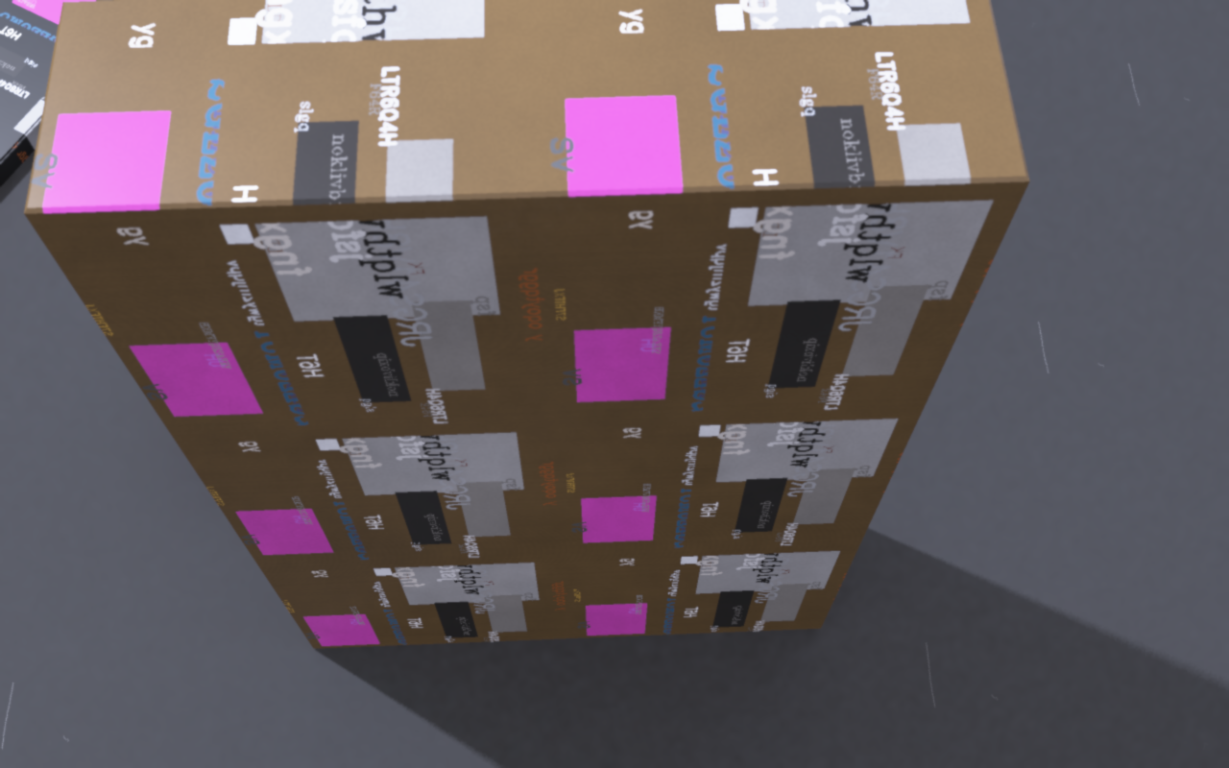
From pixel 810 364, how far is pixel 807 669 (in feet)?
0.742

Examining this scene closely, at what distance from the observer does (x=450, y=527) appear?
0.426 meters

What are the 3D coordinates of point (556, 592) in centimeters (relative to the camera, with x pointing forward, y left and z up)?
(48.6, 2.0, -7.3)

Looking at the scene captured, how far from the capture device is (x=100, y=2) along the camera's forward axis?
0.292 metres

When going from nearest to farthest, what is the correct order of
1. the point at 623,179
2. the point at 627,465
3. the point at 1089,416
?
the point at 623,179 < the point at 627,465 < the point at 1089,416

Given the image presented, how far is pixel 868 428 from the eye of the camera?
0.374 m

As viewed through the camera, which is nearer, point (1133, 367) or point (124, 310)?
point (124, 310)

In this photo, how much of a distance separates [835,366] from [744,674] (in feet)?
0.732

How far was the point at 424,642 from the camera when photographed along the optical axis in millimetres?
533

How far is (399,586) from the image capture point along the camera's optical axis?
473 mm

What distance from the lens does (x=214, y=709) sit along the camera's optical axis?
52.4 cm

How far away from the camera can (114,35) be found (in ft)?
0.944

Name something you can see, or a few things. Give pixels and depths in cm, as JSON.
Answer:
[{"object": "box", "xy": [533, 287], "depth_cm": 30.1}]

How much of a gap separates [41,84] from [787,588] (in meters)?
0.420

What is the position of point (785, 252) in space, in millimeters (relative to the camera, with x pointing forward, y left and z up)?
(293, -36, 28)

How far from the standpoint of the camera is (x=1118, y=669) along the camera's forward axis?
0.533m

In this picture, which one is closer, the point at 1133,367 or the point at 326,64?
the point at 326,64

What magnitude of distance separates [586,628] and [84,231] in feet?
0.967
